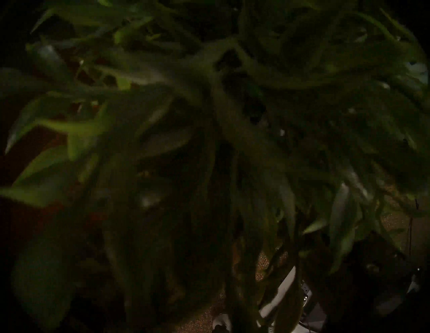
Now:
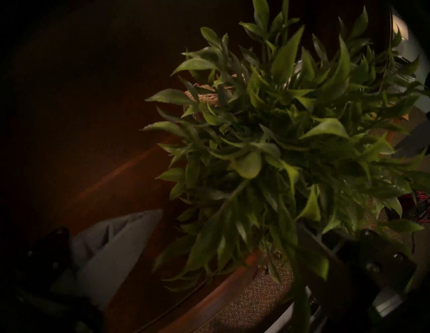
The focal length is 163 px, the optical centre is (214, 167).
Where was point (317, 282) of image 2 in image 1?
on the gripper
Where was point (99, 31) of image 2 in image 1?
out of view
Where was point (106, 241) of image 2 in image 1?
on the gripper
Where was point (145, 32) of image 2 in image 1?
out of view
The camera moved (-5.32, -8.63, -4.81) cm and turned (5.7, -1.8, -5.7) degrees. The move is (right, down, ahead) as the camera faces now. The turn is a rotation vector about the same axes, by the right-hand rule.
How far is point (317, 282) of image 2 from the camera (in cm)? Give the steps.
Match in image 1: it moves with the camera, so can't triangulate
Estimated depth ≈ 6.2 cm
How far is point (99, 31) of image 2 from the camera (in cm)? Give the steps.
Match in image 1: out of view, so can't triangulate
Estimated depth ≈ 19.4 cm
